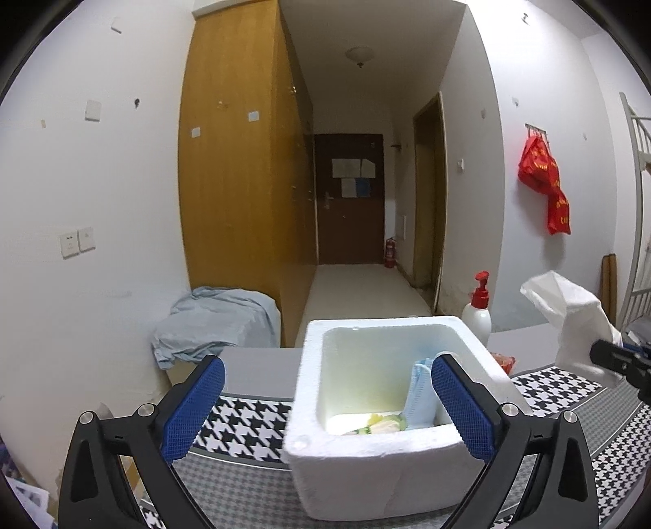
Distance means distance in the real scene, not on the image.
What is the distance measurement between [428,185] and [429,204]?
207mm

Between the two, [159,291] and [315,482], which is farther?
[159,291]

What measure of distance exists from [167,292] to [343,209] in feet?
9.688

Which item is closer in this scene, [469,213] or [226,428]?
[226,428]

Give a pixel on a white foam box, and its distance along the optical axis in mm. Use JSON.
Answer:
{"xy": [366, 468], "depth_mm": 123}

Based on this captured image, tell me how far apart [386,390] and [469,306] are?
0.178 meters

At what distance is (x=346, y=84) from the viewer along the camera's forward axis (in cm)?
245.6

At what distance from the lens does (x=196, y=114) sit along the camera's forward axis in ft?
3.466

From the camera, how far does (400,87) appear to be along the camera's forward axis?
2.379 m

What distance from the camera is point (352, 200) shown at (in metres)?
3.595

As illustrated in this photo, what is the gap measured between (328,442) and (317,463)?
1.6 centimetres

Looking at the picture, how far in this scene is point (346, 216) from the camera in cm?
367.2

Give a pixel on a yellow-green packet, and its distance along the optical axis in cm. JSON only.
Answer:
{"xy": [379, 425], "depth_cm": 22.4}

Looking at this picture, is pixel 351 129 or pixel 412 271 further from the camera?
pixel 351 129

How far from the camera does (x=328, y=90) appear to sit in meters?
2.630

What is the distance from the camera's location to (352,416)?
0.304 metres

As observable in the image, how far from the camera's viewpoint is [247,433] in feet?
0.978

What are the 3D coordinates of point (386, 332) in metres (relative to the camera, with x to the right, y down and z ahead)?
(0.065, 0.054, 0.267)

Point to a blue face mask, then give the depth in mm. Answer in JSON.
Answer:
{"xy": [419, 390], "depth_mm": 246}

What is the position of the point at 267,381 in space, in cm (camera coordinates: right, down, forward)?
(-10.5, 17.4, 40.9)

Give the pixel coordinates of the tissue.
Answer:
(569,320)
